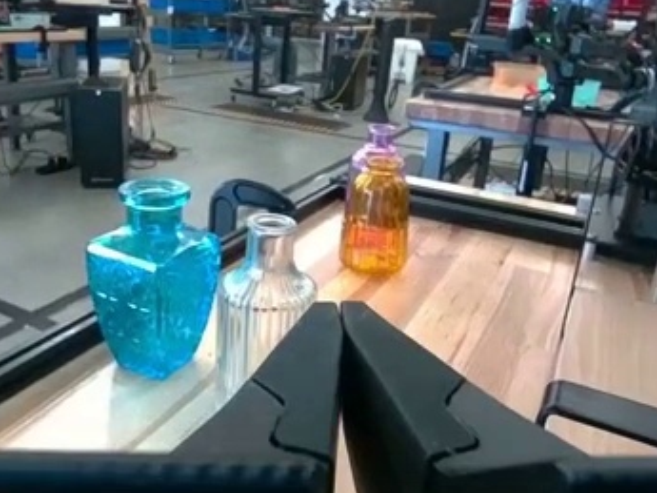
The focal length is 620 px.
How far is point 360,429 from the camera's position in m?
0.09

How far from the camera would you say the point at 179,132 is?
5059 mm

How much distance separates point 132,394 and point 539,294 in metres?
0.39

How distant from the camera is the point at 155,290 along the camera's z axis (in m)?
0.38

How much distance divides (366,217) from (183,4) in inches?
229.10

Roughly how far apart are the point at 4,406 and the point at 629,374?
389 millimetres

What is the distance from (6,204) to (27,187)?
335 mm

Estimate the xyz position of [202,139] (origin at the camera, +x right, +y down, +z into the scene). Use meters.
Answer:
(-1.023, -0.863, 4.909)

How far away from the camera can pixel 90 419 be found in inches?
14.66

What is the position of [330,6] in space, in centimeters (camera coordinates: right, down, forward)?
(1.0, -225.2, 571.5)

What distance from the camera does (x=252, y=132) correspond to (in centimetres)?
523.3

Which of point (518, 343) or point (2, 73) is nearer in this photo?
point (518, 343)

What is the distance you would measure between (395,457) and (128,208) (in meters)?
0.34

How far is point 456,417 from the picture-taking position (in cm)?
6.7

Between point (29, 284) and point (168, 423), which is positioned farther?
point (29, 284)

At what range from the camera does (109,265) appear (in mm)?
384

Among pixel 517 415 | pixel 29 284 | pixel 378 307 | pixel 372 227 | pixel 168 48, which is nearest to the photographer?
pixel 517 415

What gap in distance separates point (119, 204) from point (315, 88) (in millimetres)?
3221

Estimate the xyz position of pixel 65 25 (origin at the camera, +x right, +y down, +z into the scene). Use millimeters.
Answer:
(-1788, -1500, 4012)

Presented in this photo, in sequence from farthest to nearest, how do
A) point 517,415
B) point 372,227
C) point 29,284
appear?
1. point 29,284
2. point 372,227
3. point 517,415

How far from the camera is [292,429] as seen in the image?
0.06m

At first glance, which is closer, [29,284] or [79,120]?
[29,284]

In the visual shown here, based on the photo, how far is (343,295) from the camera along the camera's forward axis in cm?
56.3
